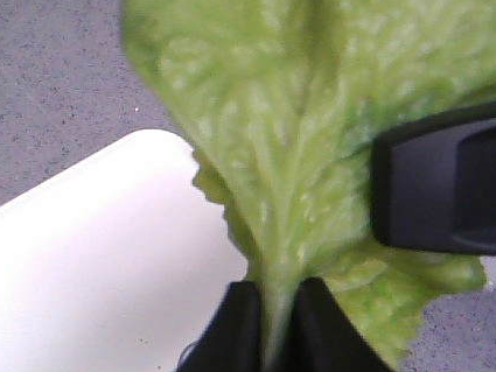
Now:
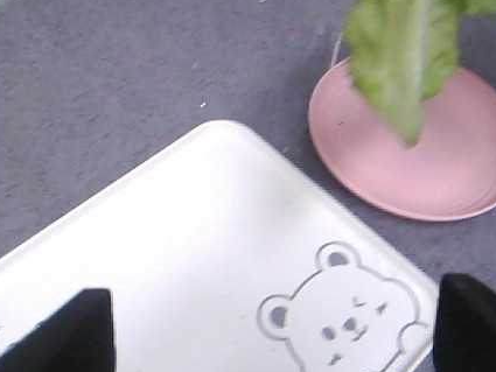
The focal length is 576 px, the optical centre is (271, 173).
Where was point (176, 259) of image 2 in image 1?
[89, 293]
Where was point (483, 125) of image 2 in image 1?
hidden
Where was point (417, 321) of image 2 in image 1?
hidden
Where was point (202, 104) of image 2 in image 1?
[135, 108]
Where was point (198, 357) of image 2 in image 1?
out of view
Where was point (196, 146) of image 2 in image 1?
[125, 158]
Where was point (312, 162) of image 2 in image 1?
hidden
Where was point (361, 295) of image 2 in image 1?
hidden
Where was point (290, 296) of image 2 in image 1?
hidden
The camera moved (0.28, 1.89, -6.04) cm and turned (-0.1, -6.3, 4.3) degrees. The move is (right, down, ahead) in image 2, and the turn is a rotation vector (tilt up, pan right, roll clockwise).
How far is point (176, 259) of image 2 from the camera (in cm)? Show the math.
In image 1: (89, 293)
Lens distortion: small
With the camera's turn undone = (89, 293) rotated by (0.1, 6.3, -4.3) degrees = (166, 299)
Parallax in y = 299 - 259 = 40 px
Pixels from centre = 299 - 173 = 126 px
Depth = (focal length * move down - pixels from centre * move ahead) / parallax = (576 * 1.89 - 126 * (-6.04)) / 40 = (1088.64 - (-761.04)) / 40 = 1849.68 / 40 = 46.2 cm
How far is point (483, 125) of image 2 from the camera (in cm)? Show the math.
In image 1: hidden, so can't triangulate
Depth ~ 55.8 cm
